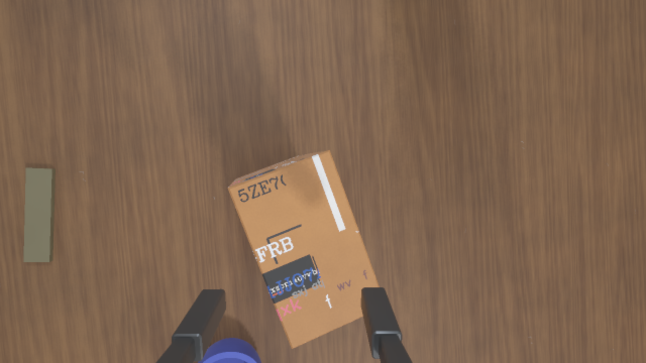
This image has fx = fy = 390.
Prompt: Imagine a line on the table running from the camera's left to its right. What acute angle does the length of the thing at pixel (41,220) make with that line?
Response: 87 degrees

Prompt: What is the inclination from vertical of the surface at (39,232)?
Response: 90 degrees

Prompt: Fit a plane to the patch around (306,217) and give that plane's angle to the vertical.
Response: 90 degrees

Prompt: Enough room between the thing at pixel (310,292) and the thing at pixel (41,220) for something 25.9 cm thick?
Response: no

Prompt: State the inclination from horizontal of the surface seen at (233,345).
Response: 85 degrees

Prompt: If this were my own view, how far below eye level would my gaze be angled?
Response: 79 degrees

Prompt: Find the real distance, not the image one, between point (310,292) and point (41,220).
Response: 21.3 cm

